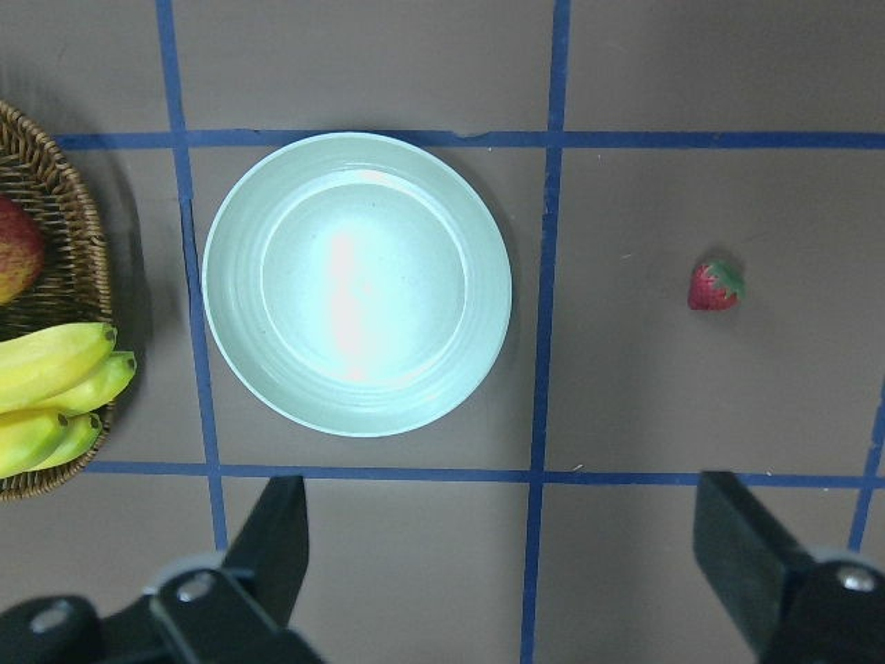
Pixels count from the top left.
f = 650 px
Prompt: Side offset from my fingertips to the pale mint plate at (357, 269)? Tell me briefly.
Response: Something like 8.1 centimeters to the left.

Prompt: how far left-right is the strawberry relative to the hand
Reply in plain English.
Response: 14.5 centimeters to the right to line up with the strawberry.

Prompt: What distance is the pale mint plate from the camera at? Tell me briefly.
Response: It's 42.5 centimeters away.

